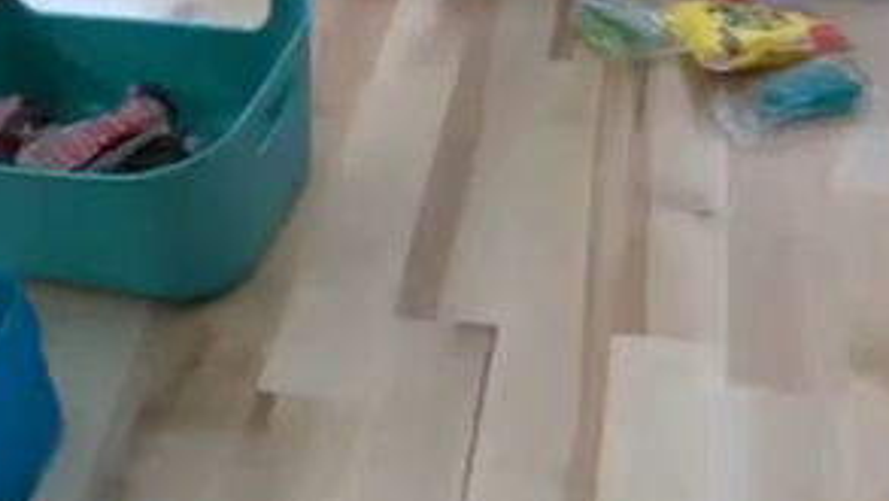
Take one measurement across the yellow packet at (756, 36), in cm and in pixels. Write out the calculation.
Real span ≈ 7.7 cm
Opposite edges: (678, 36), (845, 36)
Apparent span = 845 - 678 = 167 px
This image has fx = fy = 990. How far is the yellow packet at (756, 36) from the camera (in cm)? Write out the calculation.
Depth = focal length × real span / apparent span = 990 × 7.7 / 167 = 45.6 cm
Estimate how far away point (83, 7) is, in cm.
57.0
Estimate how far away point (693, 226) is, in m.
0.412
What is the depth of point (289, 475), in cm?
35.3
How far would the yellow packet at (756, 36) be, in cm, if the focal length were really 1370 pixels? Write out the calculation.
Depth = focal length × real span / apparent span = 1370 × 7.7 / 167 = 63.2 cm
